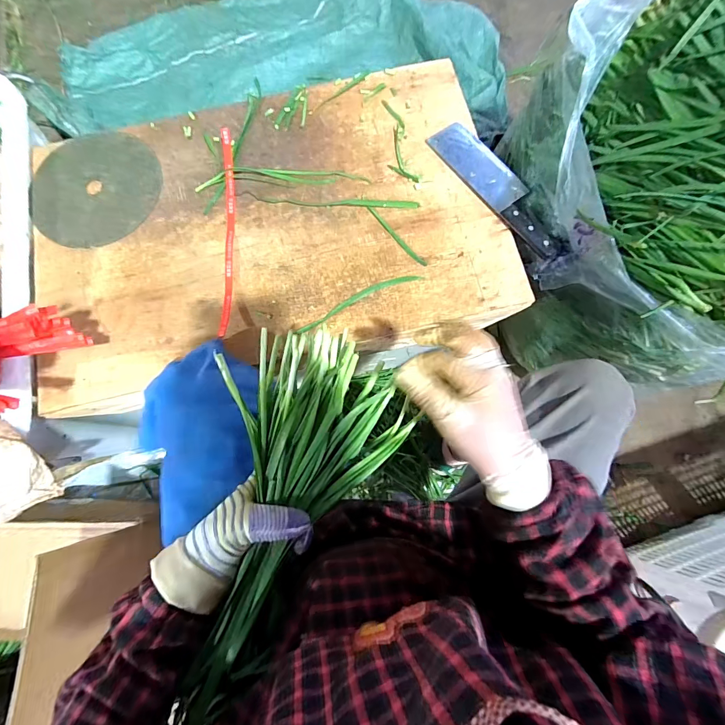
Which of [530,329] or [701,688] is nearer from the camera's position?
[701,688]

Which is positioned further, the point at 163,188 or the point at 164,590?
the point at 163,188

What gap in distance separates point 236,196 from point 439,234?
32.2 cm

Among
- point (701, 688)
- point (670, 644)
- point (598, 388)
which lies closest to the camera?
point (701, 688)

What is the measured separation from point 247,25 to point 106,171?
81.7 cm

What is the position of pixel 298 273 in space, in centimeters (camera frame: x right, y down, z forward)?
(-9.6, -13.4, 52.6)

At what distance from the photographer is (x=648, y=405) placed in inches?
29.79

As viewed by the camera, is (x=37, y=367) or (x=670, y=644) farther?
(x=37, y=367)

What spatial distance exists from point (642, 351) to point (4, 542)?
1.05m

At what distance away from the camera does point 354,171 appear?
558 millimetres

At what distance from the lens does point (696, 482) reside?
0.74 m

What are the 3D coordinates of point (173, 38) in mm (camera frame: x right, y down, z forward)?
(-541, -929, 1004)

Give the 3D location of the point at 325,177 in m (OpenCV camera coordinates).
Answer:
(-0.059, -0.294, 0.557)

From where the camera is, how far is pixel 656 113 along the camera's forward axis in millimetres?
422

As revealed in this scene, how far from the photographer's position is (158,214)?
21.74 inches

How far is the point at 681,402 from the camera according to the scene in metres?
0.78

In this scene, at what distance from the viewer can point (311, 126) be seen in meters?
0.58

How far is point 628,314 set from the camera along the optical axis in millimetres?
474

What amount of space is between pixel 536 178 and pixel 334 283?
34.6 cm

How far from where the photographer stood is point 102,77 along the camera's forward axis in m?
1.00

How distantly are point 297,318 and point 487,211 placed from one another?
1.085 feet

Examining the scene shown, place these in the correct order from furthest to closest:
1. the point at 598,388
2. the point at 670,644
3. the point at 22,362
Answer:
the point at 22,362, the point at 598,388, the point at 670,644

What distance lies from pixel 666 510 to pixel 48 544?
3.840 feet
